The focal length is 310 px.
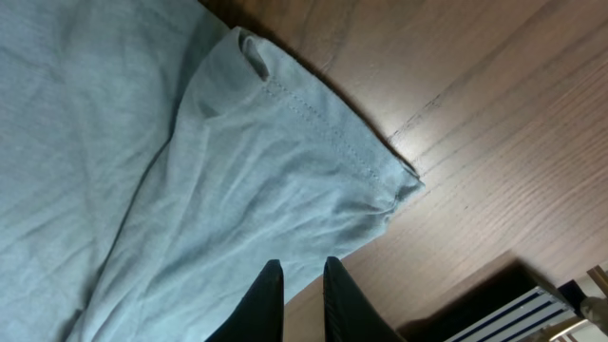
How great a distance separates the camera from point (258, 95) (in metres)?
0.150

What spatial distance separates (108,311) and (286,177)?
0.594 ft

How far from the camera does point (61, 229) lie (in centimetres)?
19.0

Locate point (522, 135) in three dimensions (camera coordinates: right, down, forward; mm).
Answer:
(128, -20, 176)

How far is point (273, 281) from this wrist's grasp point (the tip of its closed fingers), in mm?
21

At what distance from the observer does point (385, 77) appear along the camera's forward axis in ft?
0.500

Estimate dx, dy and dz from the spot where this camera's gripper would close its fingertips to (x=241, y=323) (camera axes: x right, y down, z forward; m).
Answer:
(-0.011, -0.005, -0.036)

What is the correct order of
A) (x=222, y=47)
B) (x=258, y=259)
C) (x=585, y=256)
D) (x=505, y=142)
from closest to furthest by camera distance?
(x=222, y=47) → (x=505, y=142) → (x=258, y=259) → (x=585, y=256)

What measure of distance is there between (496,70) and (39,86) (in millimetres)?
222

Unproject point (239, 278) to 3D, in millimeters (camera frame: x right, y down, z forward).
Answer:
(-45, 80, 226)

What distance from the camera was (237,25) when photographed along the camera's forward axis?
0.444 feet

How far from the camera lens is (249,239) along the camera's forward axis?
20.5 centimetres

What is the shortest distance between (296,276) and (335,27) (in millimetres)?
172

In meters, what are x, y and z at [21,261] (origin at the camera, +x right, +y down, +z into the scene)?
(-0.185, 0.061, 0.202)

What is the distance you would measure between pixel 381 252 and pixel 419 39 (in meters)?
0.143

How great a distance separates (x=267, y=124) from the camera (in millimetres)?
161

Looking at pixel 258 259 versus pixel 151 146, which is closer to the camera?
pixel 151 146

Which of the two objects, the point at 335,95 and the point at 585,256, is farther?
the point at 585,256

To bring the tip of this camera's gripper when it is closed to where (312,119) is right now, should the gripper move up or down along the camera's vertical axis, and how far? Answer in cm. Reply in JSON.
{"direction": "up", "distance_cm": 6.1}

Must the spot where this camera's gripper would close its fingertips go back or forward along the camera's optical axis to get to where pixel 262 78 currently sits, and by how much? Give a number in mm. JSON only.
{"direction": "forward", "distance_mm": 49}

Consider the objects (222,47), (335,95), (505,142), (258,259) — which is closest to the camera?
(222,47)

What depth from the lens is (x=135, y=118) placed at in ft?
0.507

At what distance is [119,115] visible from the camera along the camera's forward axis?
0.153m

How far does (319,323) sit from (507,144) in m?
0.200

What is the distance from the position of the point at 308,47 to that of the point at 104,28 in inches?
3.50

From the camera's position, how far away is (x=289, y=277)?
230 millimetres
